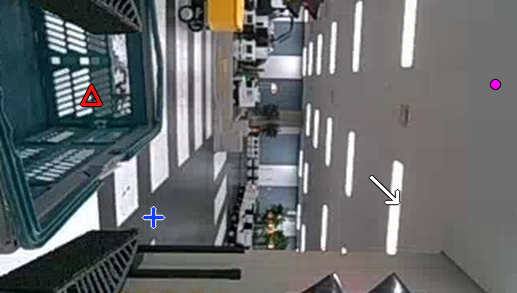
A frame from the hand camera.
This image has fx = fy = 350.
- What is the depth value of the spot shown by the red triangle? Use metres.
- ~0.47 meters.
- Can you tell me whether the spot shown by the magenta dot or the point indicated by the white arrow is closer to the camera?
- The spot shown by the magenta dot.
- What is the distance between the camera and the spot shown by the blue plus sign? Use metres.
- ~3.32 meters.
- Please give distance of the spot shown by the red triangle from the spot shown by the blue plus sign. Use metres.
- ~3.04 meters.
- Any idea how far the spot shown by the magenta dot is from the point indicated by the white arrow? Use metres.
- ~2.14 meters.
